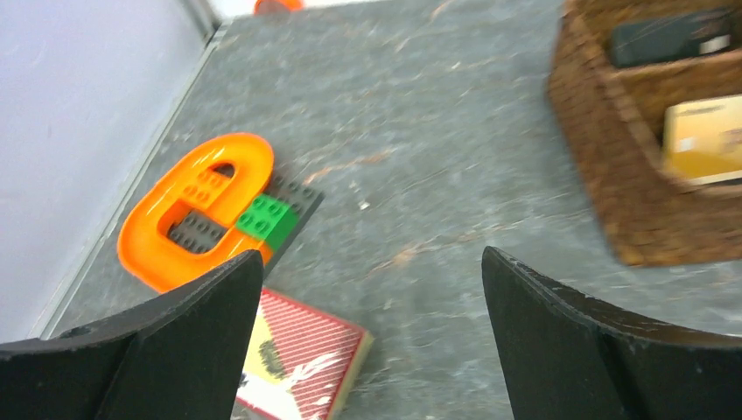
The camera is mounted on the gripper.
<question>Left or right of the claw is the green block?</question>
<answer>Left.</answer>
<question>Left or right of the claw is the woven basket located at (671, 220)?</question>
<answer>Right.</answer>
<question>Left or right of the claw is the gold-tan card?</question>
<answer>Right.</answer>
<question>How much more forward travel do the fingers need to be level with the gold-tan card?</question>
<answer>11.8 centimeters.</answer>
<question>Determine the axial distance between the fingertips and the woven basket.</question>
<answer>3.9 centimeters.</answer>
